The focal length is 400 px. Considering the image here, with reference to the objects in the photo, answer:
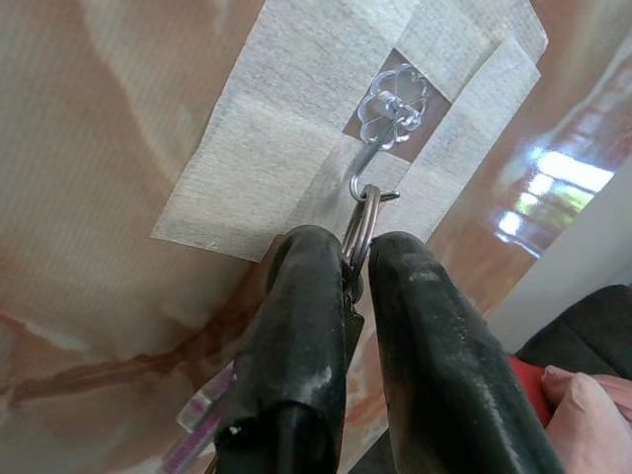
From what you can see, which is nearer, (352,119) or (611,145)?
(352,119)

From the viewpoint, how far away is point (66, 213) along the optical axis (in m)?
0.077

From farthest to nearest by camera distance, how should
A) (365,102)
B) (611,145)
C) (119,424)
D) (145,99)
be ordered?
(611,145), (119,424), (365,102), (145,99)

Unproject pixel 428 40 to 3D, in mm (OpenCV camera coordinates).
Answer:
(29, -47, 97)

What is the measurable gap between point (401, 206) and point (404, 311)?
2.79 inches

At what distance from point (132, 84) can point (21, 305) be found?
5.4cm

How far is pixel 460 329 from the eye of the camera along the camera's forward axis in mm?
61

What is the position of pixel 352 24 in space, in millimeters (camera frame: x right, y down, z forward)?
(9, -44, 84)

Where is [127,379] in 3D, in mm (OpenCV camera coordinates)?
(-54, 45, 116)

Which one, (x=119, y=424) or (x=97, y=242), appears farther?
(x=119, y=424)

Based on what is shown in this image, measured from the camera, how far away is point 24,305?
8.5cm

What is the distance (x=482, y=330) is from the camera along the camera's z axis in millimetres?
63

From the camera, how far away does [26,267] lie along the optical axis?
8.0 cm

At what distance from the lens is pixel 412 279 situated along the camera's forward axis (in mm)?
75

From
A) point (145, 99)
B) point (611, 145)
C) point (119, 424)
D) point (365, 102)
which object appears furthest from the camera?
point (611, 145)

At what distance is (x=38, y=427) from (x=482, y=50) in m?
0.163

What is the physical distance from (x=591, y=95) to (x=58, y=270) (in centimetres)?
19.4

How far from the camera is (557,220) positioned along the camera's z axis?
0.726 ft

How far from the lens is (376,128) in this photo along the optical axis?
10.6 cm

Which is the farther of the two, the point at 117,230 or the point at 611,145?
the point at 611,145

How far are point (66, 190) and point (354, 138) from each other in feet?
0.219

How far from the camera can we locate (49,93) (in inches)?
2.51
